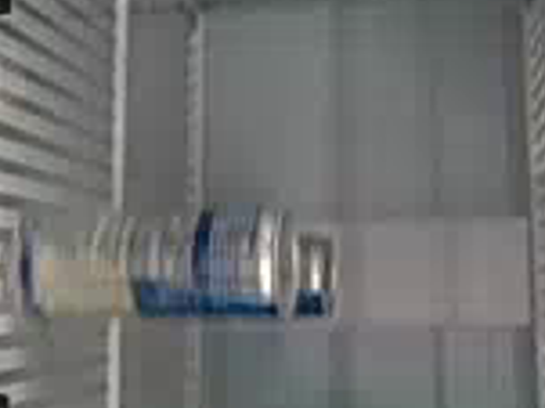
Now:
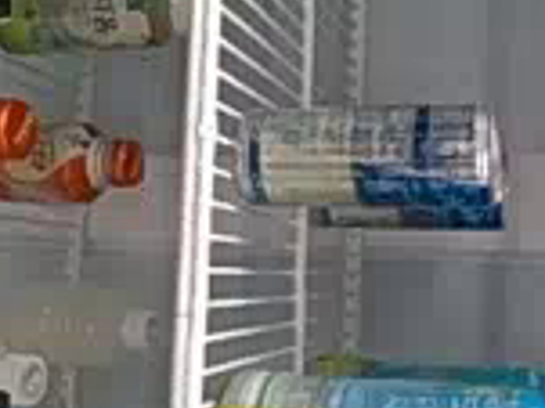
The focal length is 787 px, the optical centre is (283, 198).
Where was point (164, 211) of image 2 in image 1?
out of view
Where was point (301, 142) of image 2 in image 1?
[74, 256]
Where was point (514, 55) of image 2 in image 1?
[356, 119]
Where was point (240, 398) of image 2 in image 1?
out of view
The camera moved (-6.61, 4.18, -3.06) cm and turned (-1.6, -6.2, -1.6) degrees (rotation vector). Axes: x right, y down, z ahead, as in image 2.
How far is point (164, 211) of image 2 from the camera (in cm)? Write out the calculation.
Match in image 1: out of view, so can't triangulate
Depth ≈ 73.0 cm
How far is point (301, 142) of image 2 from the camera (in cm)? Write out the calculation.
Match in image 1: (74, 256)
Lens distortion: small
Without the rotation = (74, 256) rotated by (1.6, 6.2, 1.6) degrees = (162, 228)
Parallax in x = 162 − 301 = -139 px
Pixels from centre = 162 − 283 = -121 px
Depth = (focal length × move right − pixels from centre × move ahead) / parallax = (787 × (-6.61) − (-121) × (-3.06)) / (-139) = (-5202.07 − 370.26) / (-139) = -5572.33 / (-139) = 40.1 cm
